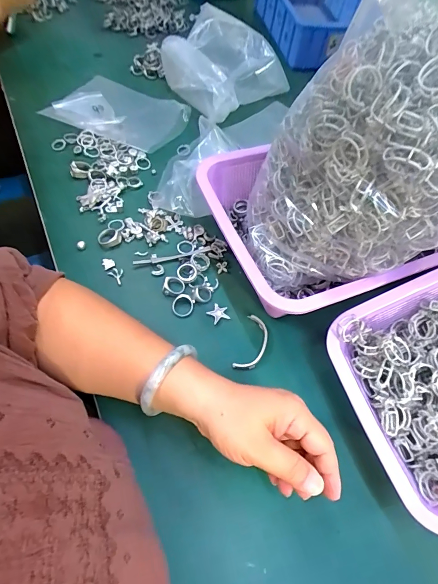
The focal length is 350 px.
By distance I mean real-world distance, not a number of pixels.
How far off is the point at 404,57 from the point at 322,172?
8.7cm

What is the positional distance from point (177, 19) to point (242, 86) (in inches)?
12.26

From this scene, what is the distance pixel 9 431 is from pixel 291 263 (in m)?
0.272

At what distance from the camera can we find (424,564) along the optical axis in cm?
29.8

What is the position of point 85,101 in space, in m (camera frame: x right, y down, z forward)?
(-0.206, -0.294, 0.543)

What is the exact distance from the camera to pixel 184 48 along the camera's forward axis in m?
0.550

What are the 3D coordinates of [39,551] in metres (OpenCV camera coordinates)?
(-0.092, 0.133, 0.180)

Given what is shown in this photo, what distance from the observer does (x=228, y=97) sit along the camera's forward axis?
1.703 ft

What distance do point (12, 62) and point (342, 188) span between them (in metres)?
0.633

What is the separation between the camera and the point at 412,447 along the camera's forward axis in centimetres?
30.3

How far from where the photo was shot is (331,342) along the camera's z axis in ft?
1.123

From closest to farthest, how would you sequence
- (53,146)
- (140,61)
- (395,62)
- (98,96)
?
(395,62)
(53,146)
(98,96)
(140,61)

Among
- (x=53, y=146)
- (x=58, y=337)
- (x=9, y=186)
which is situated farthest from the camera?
(x=9, y=186)

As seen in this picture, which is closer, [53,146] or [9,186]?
[53,146]

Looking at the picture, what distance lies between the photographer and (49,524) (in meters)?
0.188

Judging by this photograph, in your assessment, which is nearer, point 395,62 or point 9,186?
point 395,62

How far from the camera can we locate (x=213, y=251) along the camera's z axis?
17.14 inches

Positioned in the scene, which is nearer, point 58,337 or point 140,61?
point 58,337

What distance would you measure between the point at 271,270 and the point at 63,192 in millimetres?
298

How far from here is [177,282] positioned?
0.410 meters

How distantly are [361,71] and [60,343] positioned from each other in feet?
0.981

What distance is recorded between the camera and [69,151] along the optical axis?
50.0cm

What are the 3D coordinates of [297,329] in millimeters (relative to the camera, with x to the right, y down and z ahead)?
(89, 42, 398)
